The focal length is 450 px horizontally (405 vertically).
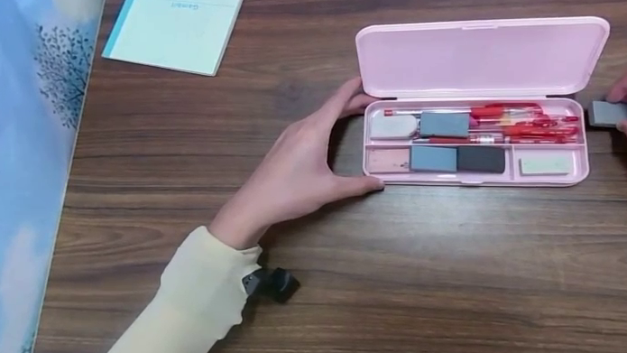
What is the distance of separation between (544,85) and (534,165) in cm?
8.2

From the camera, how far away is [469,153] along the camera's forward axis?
41.4cm

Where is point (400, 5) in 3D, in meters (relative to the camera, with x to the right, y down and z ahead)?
(0.096, -0.207, 0.471)

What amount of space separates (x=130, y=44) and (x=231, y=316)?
353 millimetres

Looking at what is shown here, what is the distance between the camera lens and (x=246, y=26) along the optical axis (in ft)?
1.646

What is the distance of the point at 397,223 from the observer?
1.406ft

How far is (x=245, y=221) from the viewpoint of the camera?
1.200 ft

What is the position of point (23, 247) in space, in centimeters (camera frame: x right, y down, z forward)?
(-27.7, 7.4, 46.1)

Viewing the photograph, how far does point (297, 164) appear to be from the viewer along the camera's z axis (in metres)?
0.369

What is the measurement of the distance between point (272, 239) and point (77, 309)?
0.210 m

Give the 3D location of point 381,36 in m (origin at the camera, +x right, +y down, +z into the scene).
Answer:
(0.058, -0.133, 0.371)

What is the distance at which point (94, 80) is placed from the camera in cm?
53.2

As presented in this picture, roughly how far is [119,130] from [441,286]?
0.383 meters

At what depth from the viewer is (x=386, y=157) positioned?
1.425 ft

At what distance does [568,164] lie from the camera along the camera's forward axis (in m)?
0.397

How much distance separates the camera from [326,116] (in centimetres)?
38.6
